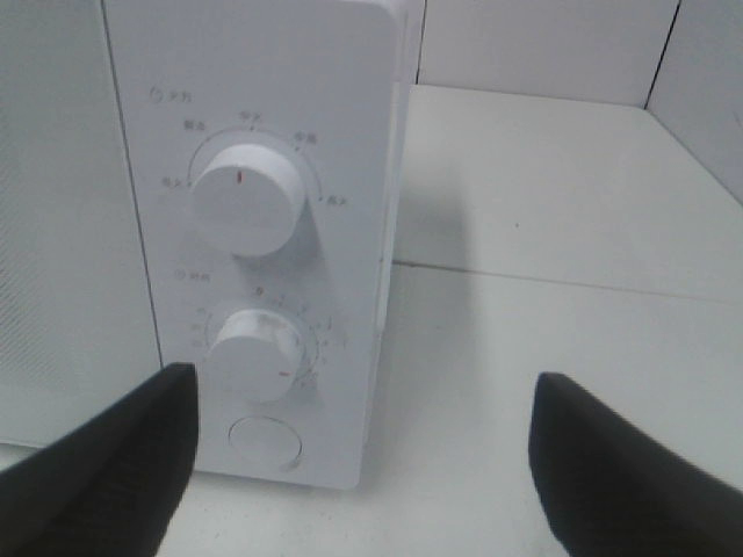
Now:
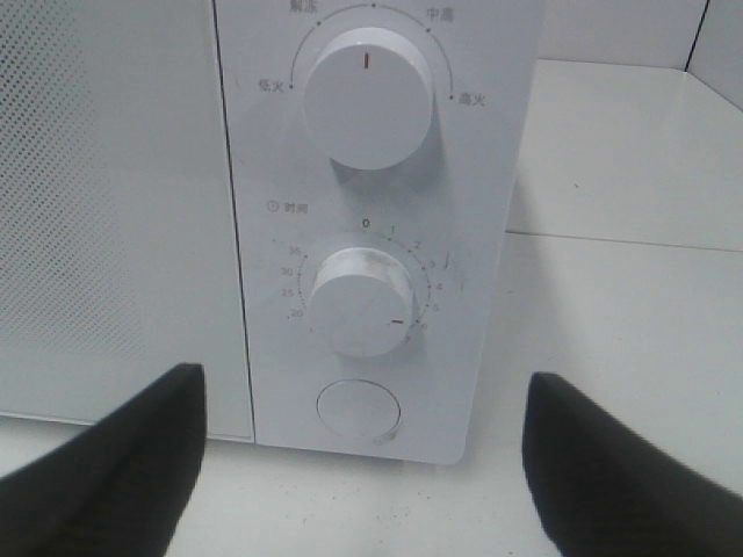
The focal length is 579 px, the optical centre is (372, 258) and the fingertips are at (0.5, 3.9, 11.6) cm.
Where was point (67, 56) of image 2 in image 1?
out of view
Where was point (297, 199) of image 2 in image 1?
[200, 270]
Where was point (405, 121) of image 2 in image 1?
[275, 222]
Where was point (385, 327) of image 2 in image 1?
[274, 378]
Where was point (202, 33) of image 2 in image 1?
[113, 140]
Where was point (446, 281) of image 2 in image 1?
[331, 339]
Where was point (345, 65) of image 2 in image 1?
[222, 180]
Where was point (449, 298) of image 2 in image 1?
[335, 353]
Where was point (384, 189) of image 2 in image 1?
[273, 266]
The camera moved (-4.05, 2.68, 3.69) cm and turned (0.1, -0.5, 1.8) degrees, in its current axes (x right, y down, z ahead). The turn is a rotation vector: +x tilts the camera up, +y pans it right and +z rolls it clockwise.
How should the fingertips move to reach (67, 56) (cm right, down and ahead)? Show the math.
Match in image 1: out of view, so can't triangulate
Depth ≈ 17.5 cm
Right of the camera ≈ -9.1 cm
Down from the camera ≈ -6.0 cm
From the fingertips = (right, down, depth) - fingertips = (-9.1, -6.0, 17.5) - (0.5, 3.9, 11.6) = (-9.6, -9.9, 5.9) cm
Between the fingers? no
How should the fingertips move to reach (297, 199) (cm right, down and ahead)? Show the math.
Match in image 1: (200, 270)
Lens distortion: small
With the camera's turn undone = (200, 270) rotated by (-0.1, 0.5, -1.8) degrees = (206, 276)
Shift in x = 206 - 297 = -91 px
Pixels from centre = 206 - 372 = -166 px
Depth = (focal length × move right - pixels from centre × move ahead) / shift = (579 × (-4.05) - (-166) × 3.69) / (-91) = (-2344.95 - (-612.54)) / (-91) = -1732.41 / (-91) = 19.0 cm
Right of the camera = (x - centre x) × depth / focal length = (297 - 372) × 19.0 / 579 = -2.5 cm
Down from the camera = (y - centre y) × depth / focal length = (199 - 258) × 19.0 / 579 = -1.9 cm
From the fingertips = (right, down, depth) - fingertips = (-2.5, -1.9, 19.0) - (0.5, 3.9, 11.6) = (-3.0, -5.8, 7.4) cm
Between the fingers? no
